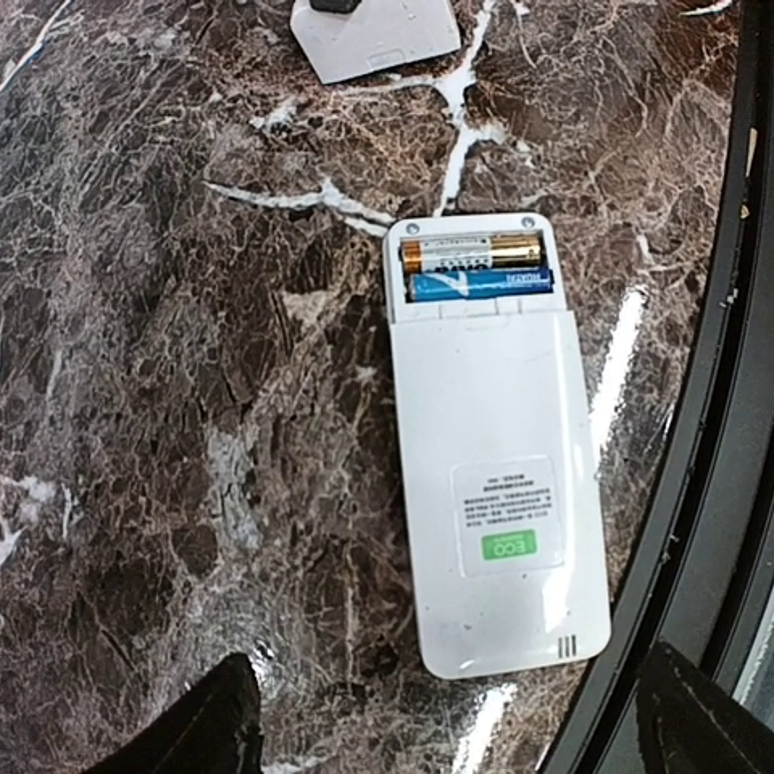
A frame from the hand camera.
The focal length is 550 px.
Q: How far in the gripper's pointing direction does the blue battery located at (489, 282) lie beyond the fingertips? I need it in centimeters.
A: approximately 9.7 cm
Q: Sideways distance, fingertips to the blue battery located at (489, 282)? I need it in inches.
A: right: 0.5 in
